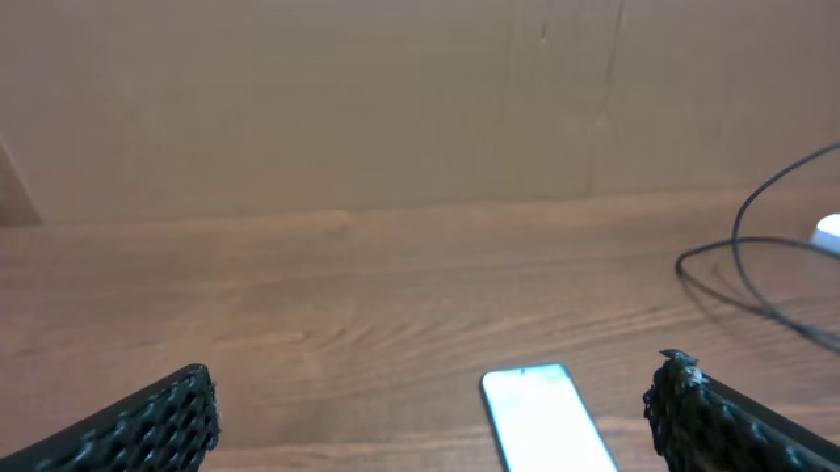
The planar move that aligns the end effector with the phone is 95 millimeters right and 201 millimeters down.
Along where the gripper points, the separation between its tips and the phone is 144 millimeters.
